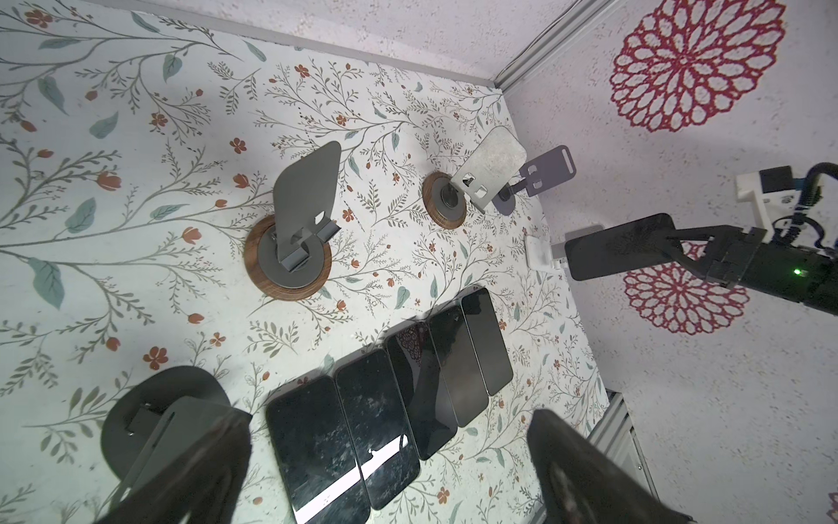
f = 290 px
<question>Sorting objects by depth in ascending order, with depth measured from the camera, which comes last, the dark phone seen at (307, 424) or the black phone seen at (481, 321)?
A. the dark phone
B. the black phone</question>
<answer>B.</answer>
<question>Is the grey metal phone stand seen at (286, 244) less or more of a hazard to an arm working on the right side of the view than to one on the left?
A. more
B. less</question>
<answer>B.</answer>
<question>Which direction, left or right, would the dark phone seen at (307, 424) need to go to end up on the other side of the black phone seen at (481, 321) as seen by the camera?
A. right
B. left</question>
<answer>A.</answer>
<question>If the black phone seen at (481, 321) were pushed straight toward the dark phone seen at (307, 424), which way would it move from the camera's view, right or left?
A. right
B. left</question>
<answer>B.</answer>
